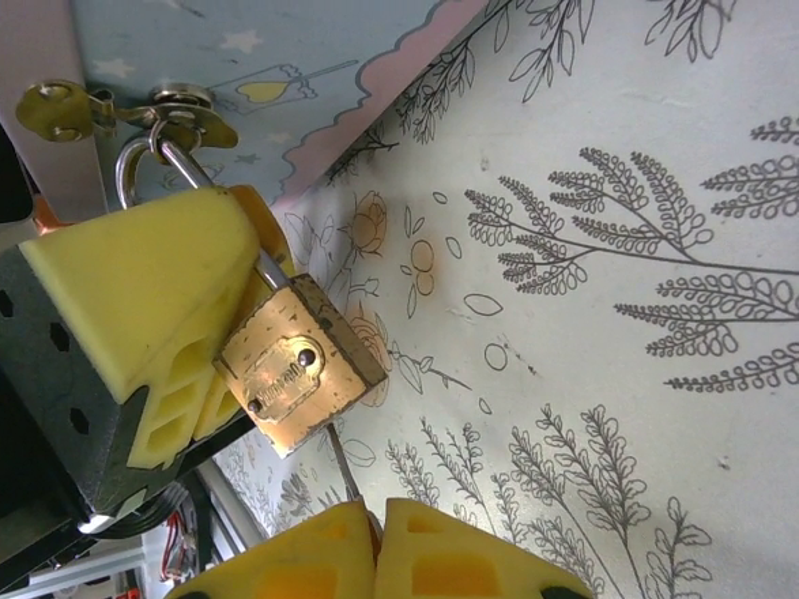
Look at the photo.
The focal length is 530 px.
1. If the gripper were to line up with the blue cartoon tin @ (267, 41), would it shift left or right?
Left, as far as I can tell.
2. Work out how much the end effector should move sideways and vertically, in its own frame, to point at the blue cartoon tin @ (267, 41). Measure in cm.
Move 1.8 cm to the left and 7.8 cm up.
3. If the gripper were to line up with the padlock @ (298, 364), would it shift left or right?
Left, as far as I can tell.
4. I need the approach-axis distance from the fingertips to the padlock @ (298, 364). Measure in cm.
1.8 cm in the pointing direction.
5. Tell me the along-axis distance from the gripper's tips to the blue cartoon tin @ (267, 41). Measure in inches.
Something like 1.4 in.
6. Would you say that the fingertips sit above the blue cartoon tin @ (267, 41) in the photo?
No.
